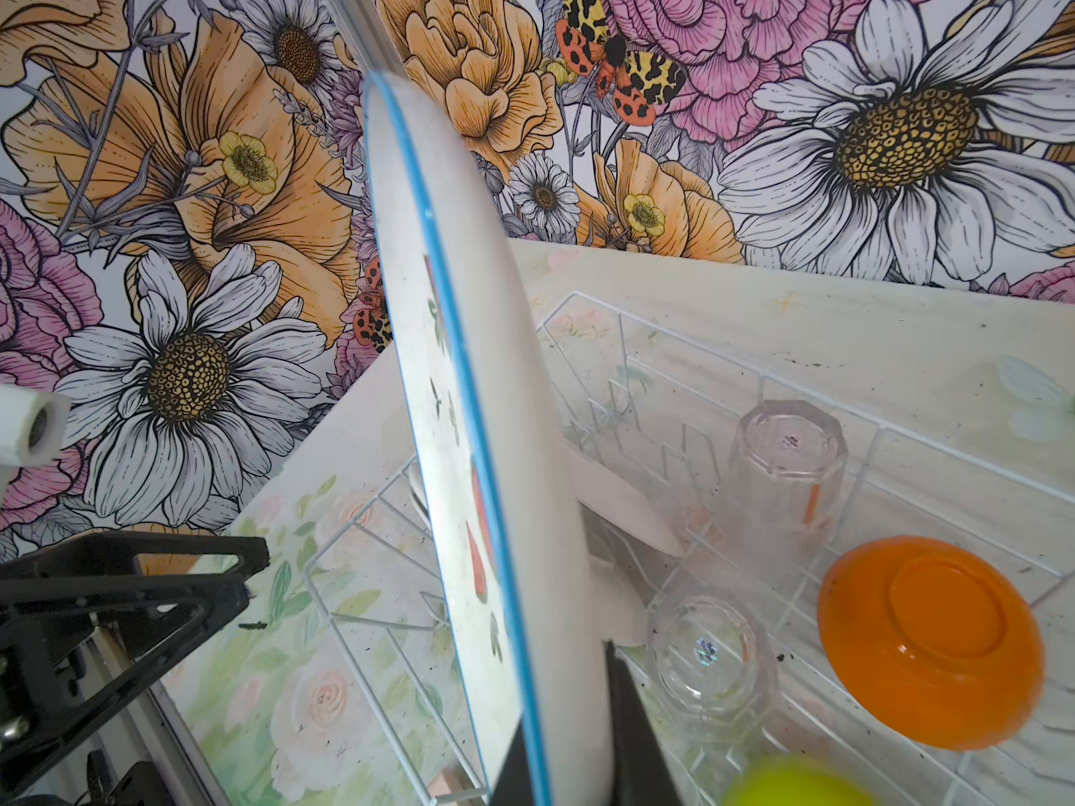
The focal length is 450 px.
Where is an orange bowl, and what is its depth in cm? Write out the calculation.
Location: (932, 639)
Edge pixels: (885, 724), (977, 556)
Apparent size = sqrt((977 - 885)^2 + (724 - 556)^2) = 192 px
Real size ≈ 10.6 cm
Distance = focal length * real size / apparent size = 450 * 10.6 / 192 = 24.8 cm
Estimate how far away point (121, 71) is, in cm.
44.9
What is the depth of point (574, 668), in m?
0.063
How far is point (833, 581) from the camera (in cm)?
30.3
